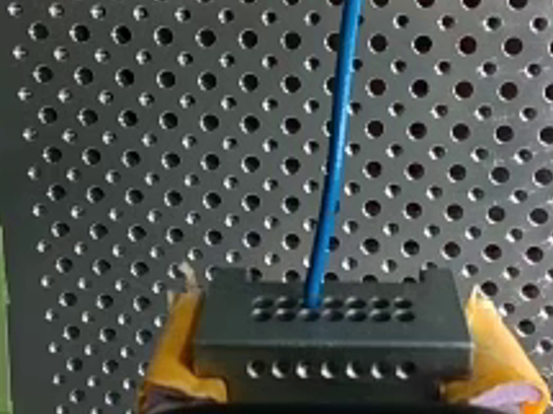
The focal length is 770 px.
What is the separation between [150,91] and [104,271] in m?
0.10

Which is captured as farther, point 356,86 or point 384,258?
point 384,258

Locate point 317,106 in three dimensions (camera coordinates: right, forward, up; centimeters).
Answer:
(2.0, 36.7, 4.8)

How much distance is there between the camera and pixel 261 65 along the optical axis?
363 mm

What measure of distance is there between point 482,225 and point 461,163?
3.3 cm

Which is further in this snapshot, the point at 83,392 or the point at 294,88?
the point at 83,392

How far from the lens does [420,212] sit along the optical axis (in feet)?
1.23

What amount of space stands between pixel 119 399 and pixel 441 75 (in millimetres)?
250

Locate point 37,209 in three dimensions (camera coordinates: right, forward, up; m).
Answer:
(-0.122, 0.406, -0.001)

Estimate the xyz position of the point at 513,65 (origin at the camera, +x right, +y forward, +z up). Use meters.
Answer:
(0.107, 0.344, 0.064)

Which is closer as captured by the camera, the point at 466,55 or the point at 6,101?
the point at 466,55

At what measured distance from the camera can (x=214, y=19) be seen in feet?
1.18

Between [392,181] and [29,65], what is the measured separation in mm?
183

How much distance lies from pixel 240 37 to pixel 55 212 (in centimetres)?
13.4

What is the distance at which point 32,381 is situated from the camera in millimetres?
443

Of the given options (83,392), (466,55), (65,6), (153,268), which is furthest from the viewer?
(83,392)

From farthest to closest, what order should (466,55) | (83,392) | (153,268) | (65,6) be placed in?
(83,392) > (153,268) > (65,6) > (466,55)

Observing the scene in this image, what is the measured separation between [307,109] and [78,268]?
5.92 inches

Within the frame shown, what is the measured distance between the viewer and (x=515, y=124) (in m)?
0.35

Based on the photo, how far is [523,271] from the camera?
1.235 ft

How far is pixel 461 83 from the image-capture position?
355 millimetres

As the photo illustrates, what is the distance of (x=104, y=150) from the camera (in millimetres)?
389

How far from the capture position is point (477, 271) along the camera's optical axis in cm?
38.1
